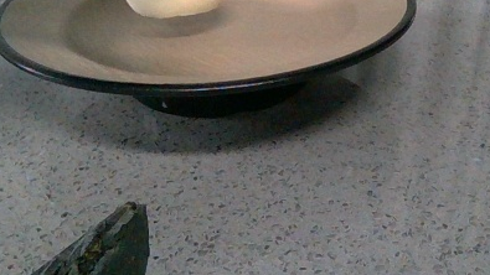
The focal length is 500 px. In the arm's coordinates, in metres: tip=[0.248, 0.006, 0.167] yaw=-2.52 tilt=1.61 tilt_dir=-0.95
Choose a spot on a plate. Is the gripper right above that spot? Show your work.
Plate: at (302, 15)
Spot straight below the gripper: below the image
Offset right in the image: about -0.006 m
Offset up in the image: about 0.233 m
Image right, in the arm's axes = (cos(yaw), sin(yaw)) = (cos(-2.52), sin(-2.52)) = (-0.813, -0.582)
Image up, in the arm's axes = (-sin(yaw), cos(yaw)) = (0.582, -0.813)
Move = offset right * image right + offset up * image up = -0.006 * (-0.813, -0.582) + 0.233 * (0.582, -0.813) = (0.140, -0.186) m
New position = tip + move = (0.248, 0.006) + (0.140, -0.186) = (0.388, -0.180) m
Length of the move = sqrt(0.140^2 + (-0.186)^2) = 0.233 m
Lined up (within 0.02 m)? 0.233 >= 0.02, so no
